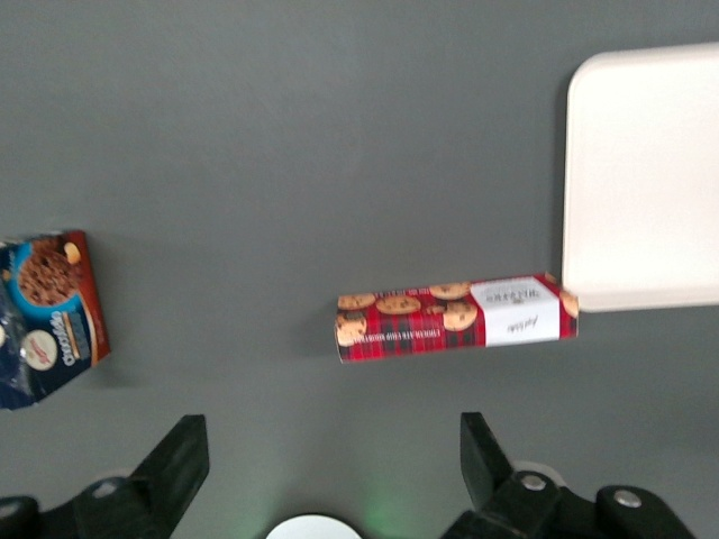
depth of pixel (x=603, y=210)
About 0.475 m
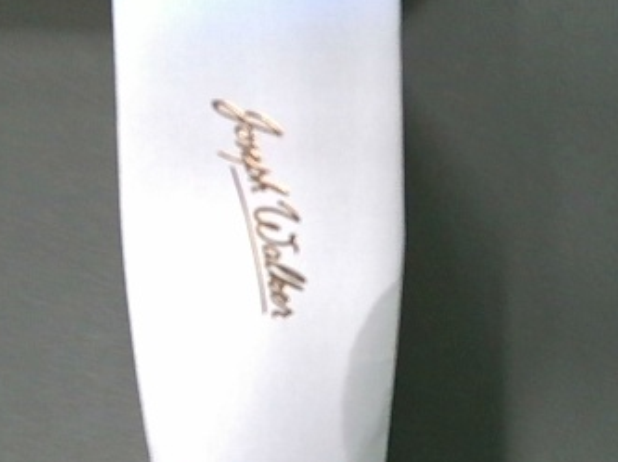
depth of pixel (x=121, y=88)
About 0.105 m
